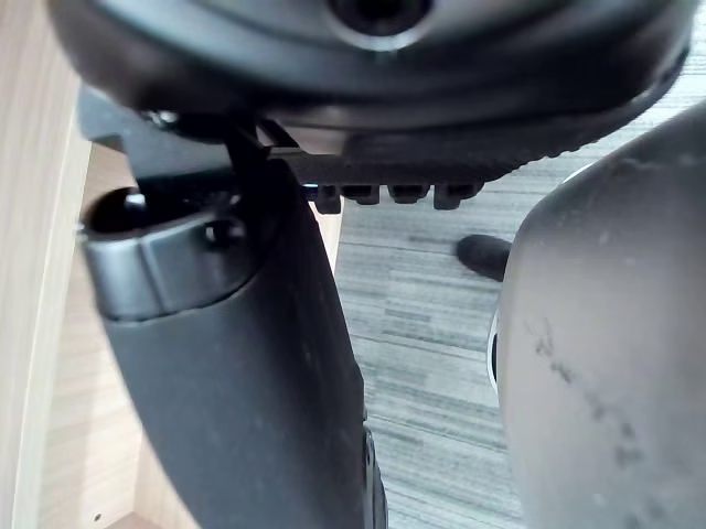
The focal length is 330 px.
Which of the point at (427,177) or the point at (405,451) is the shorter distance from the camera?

point at (427,177)

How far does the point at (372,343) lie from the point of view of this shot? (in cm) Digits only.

60.7

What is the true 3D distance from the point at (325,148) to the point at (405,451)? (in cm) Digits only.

62.5

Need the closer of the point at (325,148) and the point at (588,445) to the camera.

point at (325,148)

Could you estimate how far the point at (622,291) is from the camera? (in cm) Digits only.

8.9

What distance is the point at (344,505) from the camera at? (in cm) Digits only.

7.9

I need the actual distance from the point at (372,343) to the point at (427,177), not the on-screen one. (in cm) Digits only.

54.3

